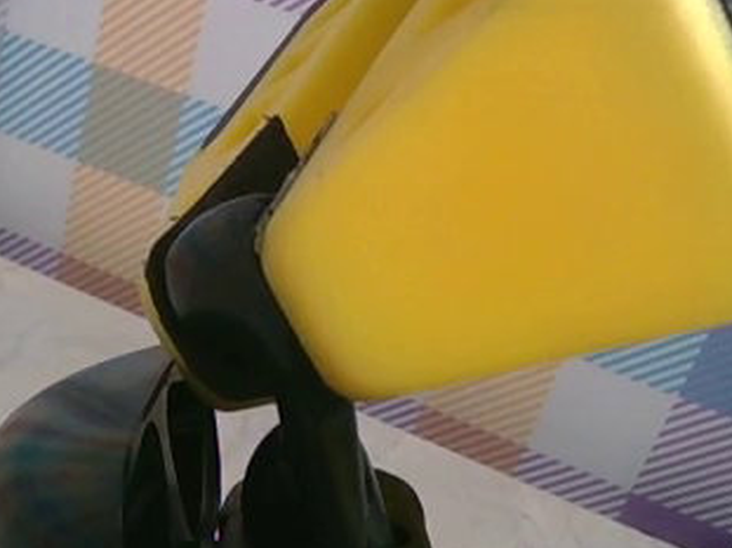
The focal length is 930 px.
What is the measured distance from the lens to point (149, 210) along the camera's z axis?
788 millimetres

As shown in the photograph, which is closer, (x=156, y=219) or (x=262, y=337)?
(x=262, y=337)

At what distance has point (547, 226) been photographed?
0.211 ft

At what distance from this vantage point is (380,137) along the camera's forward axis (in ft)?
0.210

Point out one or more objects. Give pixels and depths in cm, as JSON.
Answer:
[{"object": "black charging case", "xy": [60, 544], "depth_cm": 5.8}]

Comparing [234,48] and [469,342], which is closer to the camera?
[469,342]

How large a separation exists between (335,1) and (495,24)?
0.194 ft

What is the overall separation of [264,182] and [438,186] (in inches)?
1.10

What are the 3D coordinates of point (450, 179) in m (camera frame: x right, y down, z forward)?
(0.006, -0.006, 0.064)

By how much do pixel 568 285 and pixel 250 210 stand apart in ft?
0.085

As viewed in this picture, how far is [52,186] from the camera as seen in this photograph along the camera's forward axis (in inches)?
31.87

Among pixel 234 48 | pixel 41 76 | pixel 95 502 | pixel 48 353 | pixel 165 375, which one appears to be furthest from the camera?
pixel 41 76

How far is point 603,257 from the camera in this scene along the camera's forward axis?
0.212 ft

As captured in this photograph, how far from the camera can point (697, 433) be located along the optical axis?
2.312 feet

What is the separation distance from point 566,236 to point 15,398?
57.9cm

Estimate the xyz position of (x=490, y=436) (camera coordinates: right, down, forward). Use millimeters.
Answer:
(100, 132, 753)

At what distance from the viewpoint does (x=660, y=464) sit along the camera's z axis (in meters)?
0.719

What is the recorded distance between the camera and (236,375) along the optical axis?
0.252ft
